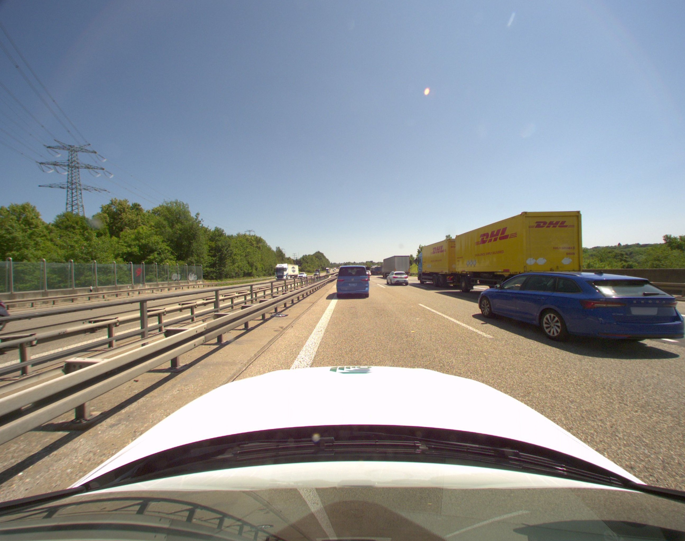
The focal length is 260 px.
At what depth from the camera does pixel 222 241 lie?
54.1 meters

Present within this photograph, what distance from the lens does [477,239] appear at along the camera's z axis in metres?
15.5

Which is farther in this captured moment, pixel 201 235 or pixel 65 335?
pixel 201 235

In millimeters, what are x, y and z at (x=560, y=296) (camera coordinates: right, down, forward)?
(4438, 569, 5325)

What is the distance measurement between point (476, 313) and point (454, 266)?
1191cm

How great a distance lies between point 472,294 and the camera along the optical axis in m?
15.7

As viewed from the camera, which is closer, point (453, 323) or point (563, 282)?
point (563, 282)

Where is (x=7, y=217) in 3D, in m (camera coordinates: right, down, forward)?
(-45.20, -6.78, 34.09)

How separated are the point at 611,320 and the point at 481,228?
455 inches

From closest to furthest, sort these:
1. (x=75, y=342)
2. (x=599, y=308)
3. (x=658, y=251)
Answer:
1. (x=599, y=308)
2. (x=75, y=342)
3. (x=658, y=251)

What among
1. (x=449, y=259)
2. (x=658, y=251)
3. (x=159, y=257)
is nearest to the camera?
(x=449, y=259)

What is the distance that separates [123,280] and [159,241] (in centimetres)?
811

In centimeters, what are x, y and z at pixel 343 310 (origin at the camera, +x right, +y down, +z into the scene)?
(-14, 159, 994)

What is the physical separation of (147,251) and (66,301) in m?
28.8

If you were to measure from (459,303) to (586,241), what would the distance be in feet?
19.2

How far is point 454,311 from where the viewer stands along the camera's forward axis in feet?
31.2

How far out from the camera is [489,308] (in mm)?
7976

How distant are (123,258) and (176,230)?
7.77m

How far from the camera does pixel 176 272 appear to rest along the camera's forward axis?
39299 mm

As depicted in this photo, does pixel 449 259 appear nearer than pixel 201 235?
Yes

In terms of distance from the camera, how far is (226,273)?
5544 centimetres

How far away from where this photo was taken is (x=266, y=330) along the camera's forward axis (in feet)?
21.2

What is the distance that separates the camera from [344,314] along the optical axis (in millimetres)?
9064
